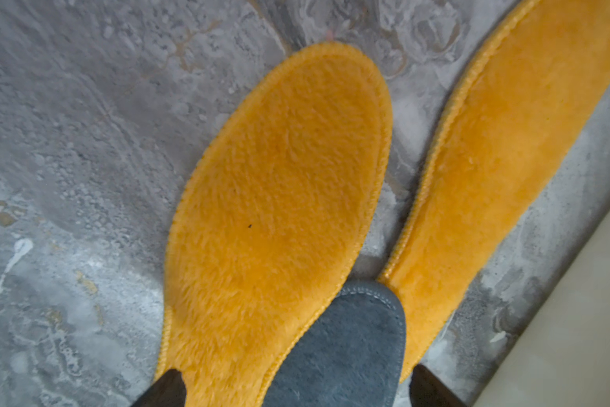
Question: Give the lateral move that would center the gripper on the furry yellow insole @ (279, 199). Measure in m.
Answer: left 0.008

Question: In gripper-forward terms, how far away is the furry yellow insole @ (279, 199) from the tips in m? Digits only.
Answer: 0.040

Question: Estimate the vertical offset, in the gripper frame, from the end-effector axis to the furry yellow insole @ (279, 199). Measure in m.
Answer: up 0.049

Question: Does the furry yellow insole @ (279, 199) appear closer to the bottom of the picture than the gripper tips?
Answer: no

